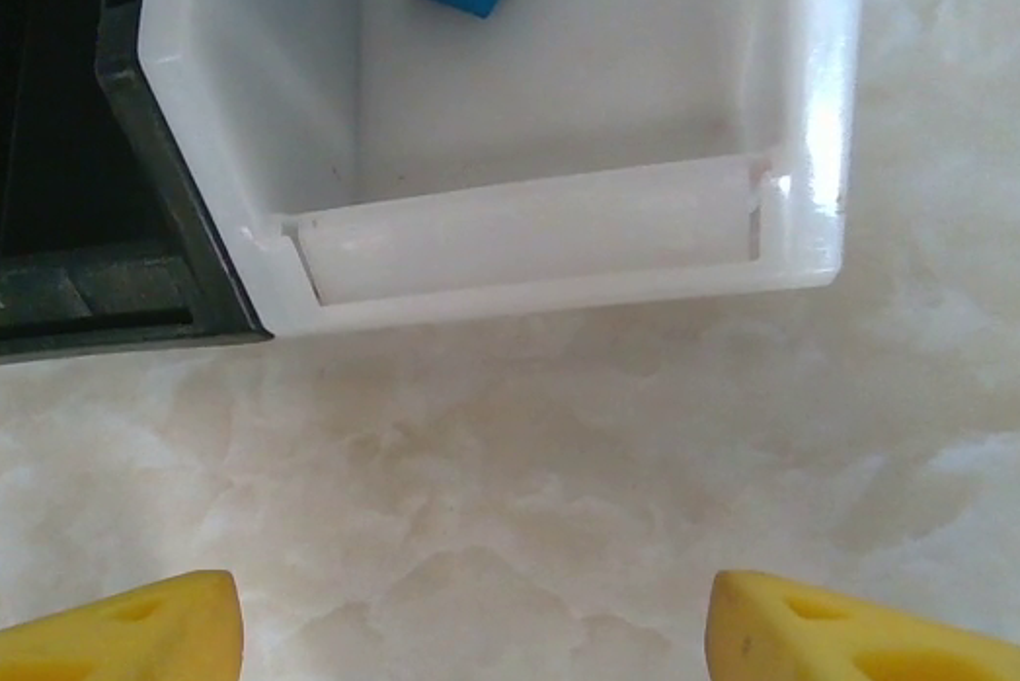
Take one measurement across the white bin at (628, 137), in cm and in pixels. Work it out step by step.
Actual size ≈ 12.2 cm
Opposite edges: (155, 89), (851, 89)
Size in the image = 851 - 155 = 696 px
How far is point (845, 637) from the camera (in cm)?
7.2
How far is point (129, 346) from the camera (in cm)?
18.8
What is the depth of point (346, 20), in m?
0.211
